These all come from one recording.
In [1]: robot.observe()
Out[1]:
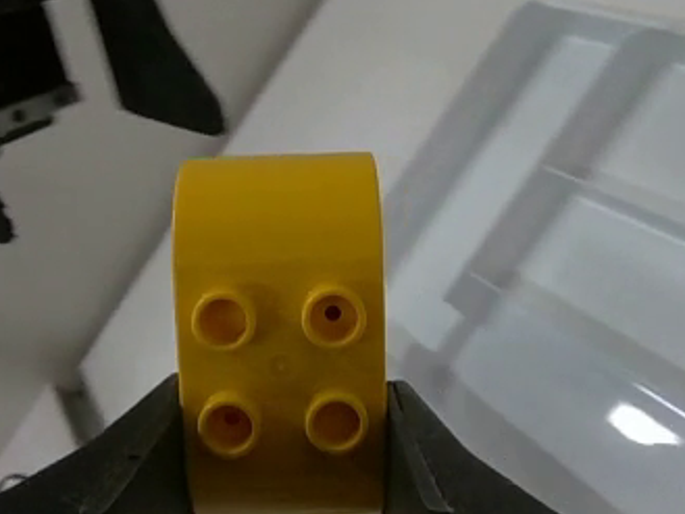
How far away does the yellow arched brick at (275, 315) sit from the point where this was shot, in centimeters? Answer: 12.2 centimetres
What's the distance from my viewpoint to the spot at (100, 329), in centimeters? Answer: 92.8 centimetres
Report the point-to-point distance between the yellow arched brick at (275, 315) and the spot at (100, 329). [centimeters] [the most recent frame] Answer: 85.3 centimetres
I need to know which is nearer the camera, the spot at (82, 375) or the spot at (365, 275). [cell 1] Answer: the spot at (365, 275)
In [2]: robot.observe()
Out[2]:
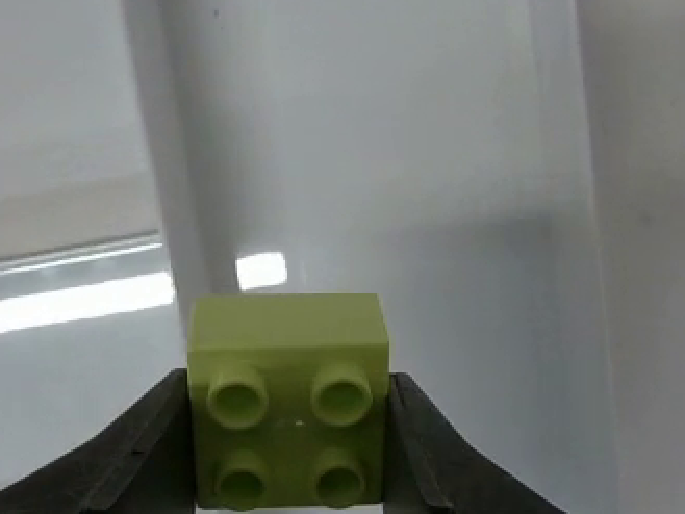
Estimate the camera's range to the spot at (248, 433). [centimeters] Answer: 12.8 centimetres
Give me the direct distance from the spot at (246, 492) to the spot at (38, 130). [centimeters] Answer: 13.9 centimetres
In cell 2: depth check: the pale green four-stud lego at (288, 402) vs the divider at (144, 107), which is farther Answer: the divider
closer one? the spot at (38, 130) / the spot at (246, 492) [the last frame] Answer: the spot at (246, 492)
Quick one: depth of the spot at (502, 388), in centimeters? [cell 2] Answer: 22.5 centimetres
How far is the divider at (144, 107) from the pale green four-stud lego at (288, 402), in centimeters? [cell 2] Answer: 12.1 centimetres
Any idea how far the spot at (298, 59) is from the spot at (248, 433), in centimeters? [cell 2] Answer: 12.5 centimetres
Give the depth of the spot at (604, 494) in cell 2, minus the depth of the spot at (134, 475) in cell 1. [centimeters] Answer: 13.1 centimetres
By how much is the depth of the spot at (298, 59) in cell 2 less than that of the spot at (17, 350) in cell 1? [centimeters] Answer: 67.1 centimetres
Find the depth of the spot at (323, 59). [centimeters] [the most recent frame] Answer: 22.3 centimetres
